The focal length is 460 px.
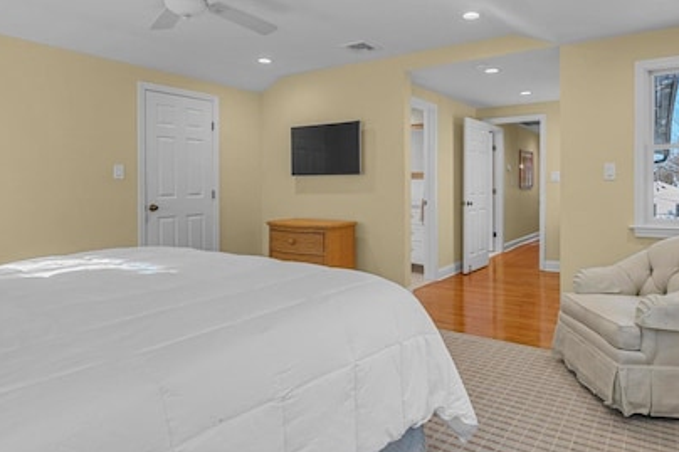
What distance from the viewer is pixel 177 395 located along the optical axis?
1.08 m

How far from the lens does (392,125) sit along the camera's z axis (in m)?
4.35

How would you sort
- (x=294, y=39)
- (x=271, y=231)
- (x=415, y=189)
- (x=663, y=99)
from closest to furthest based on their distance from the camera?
(x=663, y=99)
(x=294, y=39)
(x=271, y=231)
(x=415, y=189)

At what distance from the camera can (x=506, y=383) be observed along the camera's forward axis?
2668mm

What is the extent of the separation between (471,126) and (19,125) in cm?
452

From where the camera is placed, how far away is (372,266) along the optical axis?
466 centimetres

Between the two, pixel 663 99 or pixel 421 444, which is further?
pixel 663 99

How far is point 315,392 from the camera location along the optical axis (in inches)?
52.5

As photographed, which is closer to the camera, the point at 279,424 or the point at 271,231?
the point at 279,424

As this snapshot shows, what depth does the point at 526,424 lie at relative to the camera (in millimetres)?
2237

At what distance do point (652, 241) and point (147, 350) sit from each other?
3.42 m

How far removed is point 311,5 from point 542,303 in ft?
11.1

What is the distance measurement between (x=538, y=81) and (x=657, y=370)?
134 inches

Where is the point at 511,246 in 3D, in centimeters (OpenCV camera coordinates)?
(300, 34, 762)

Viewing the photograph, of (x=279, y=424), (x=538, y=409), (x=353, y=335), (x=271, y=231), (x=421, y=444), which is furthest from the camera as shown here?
(x=271, y=231)

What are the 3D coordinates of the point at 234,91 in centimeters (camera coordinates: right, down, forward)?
(-117, -155, 526)

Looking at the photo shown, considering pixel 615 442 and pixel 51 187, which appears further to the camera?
pixel 51 187

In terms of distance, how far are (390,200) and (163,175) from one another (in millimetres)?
2254

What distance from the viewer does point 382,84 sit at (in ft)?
14.4

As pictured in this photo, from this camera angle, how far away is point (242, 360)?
123 centimetres

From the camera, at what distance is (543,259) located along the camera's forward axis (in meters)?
5.84

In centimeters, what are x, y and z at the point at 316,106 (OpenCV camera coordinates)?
(-23, -131, 492)

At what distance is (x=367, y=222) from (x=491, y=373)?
2172mm
